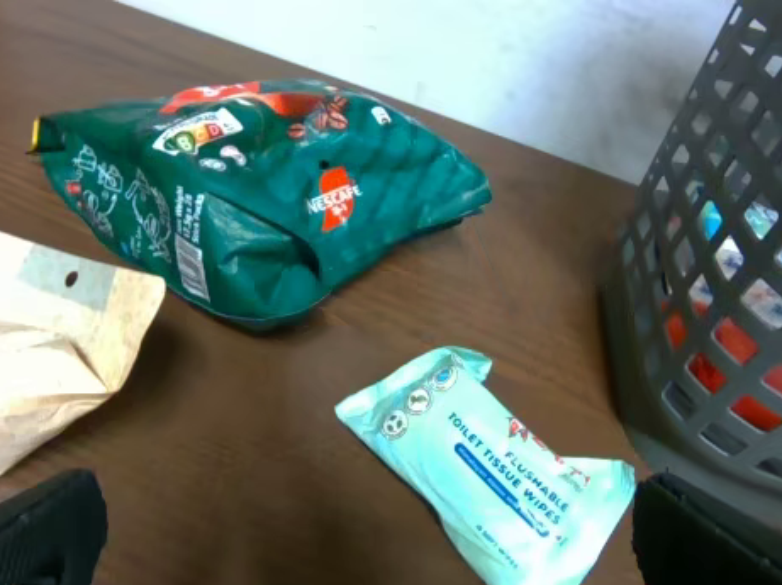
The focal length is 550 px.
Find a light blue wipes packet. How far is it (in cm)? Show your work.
Position in the image: (530, 506)
Opposite edges: (413, 359), (592, 564)
Size in pixels = sqrt((592 - 413)**2 + (564 - 359)**2) = 272 px
True size ~ 11.6 cm
Depth = focal length * true size / size in pixels = 550 * 11.6 / 272 = 23.5 cm
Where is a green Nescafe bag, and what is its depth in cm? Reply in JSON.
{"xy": [251, 185], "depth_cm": 27.6}
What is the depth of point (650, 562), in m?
0.089
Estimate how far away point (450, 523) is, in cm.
23.5
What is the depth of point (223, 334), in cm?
29.7
